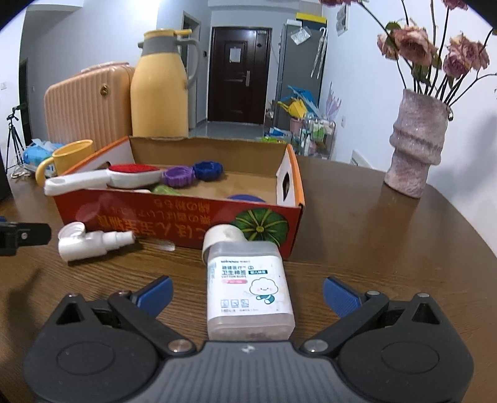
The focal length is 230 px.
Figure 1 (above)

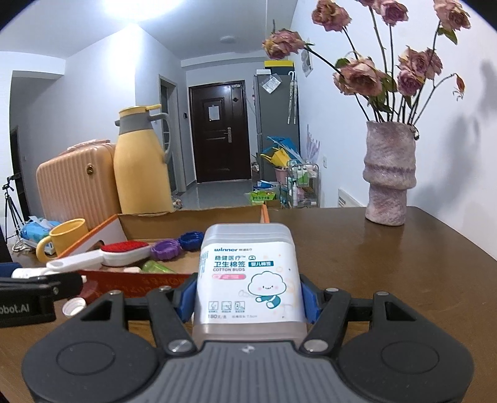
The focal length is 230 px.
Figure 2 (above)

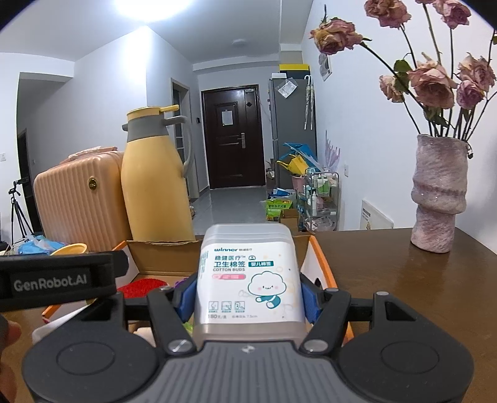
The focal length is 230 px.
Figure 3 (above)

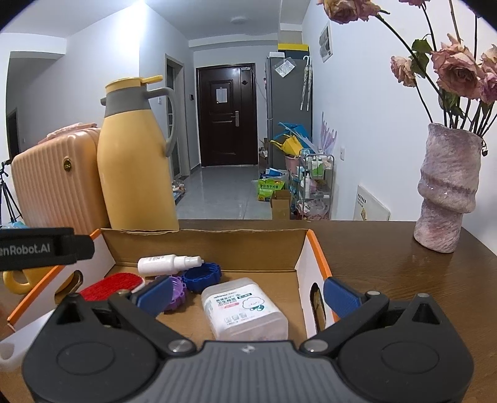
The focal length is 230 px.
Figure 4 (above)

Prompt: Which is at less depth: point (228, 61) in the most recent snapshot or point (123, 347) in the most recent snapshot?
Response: Point (123, 347) in the most recent snapshot

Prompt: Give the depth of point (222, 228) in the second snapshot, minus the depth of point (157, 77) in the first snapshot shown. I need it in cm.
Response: -24.4cm

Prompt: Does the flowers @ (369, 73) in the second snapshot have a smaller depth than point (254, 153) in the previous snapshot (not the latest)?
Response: Yes

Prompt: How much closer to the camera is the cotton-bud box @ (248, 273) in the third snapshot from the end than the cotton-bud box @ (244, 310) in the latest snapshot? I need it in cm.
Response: 7.8cm

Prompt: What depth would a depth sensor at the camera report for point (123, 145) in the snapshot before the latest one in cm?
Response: 243.6cm

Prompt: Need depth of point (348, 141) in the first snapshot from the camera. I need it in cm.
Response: 147.4cm

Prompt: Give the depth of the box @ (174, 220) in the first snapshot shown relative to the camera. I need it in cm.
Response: 23.0cm

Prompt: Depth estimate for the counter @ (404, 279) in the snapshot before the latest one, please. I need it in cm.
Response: 31.6cm

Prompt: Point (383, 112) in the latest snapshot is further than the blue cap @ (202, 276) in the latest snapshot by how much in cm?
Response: 60.8cm

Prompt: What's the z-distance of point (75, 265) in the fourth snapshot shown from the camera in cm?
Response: 25.1cm

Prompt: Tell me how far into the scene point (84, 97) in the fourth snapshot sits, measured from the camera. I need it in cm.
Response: 206.7cm

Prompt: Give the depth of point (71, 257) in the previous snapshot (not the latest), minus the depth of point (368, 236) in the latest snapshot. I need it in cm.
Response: -34.6cm

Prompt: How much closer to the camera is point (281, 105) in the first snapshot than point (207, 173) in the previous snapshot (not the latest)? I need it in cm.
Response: 204.4cm

